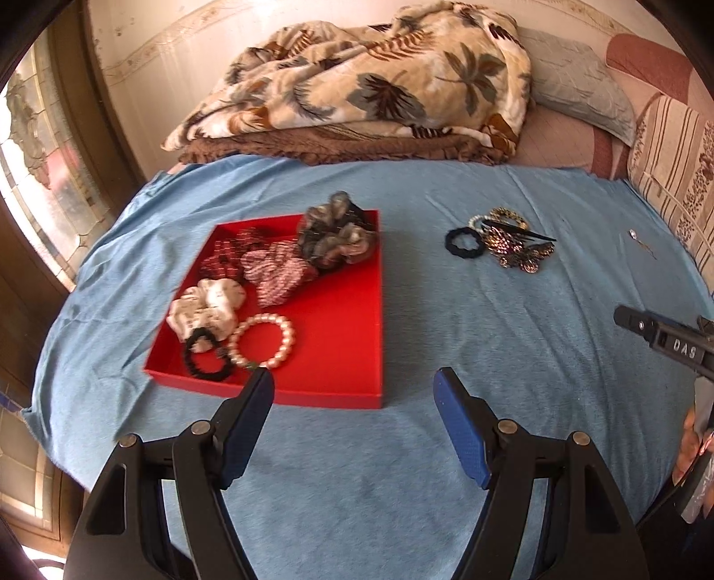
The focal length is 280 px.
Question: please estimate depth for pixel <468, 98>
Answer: Somewhere near 39.2 cm.

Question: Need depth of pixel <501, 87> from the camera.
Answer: Its depth is about 36.2 cm.

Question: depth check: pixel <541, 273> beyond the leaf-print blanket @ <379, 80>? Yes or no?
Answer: No

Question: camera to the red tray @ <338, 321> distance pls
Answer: It's roughly 27.1 cm from the lens.

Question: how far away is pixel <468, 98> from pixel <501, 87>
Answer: About 8.4 cm apart.

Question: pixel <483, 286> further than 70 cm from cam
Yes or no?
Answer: No

